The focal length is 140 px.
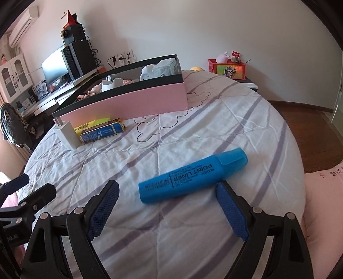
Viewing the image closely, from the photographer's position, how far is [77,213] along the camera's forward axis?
60mm

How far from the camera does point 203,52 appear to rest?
44.75 inches

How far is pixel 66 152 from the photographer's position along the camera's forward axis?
0.624 ft

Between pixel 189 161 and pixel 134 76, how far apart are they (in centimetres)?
36.0

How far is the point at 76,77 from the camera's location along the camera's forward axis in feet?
3.226

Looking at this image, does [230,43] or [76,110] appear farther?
[230,43]

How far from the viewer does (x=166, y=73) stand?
0.230 meters

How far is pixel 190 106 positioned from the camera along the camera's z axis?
0.718 ft

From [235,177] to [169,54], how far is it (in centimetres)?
137.4

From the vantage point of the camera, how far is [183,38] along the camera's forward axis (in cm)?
105.6

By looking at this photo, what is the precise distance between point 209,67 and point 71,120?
1.302 metres

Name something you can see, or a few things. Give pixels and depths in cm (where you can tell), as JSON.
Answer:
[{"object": "pink cushion", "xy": [325, 205]}, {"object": "red box", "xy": [227, 67], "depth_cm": 103.4}, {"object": "blue highlighter", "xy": [191, 174], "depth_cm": 11.1}]

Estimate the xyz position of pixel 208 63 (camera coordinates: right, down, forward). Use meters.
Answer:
(0.374, -0.773, 1.208)

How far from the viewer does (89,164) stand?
0.160 metres

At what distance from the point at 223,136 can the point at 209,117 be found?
42 millimetres

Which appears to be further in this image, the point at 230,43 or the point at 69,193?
the point at 230,43

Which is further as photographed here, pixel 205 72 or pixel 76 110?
pixel 205 72

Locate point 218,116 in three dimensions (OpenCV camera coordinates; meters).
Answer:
(0.066, -0.032, 0.185)
